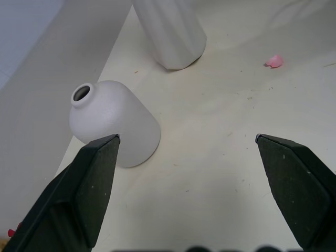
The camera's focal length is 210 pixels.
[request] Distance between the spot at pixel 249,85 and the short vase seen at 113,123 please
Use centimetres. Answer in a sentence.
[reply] I get 15.8 cm.
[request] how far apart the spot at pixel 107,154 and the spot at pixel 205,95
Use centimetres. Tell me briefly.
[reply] Around 19.1 cm.
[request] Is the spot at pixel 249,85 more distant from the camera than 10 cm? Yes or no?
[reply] Yes
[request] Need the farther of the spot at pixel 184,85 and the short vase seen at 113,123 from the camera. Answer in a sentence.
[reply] The farther one is the spot at pixel 184,85.
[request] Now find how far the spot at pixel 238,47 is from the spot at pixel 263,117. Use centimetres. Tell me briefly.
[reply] Estimated: 11.6 cm.
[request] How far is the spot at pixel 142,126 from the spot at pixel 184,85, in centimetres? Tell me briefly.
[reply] Around 9.6 cm, point to point.
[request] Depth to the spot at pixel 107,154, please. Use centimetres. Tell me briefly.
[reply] Close to 8.8 cm.
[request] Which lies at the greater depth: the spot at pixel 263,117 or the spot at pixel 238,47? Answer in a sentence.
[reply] The spot at pixel 238,47 is further.
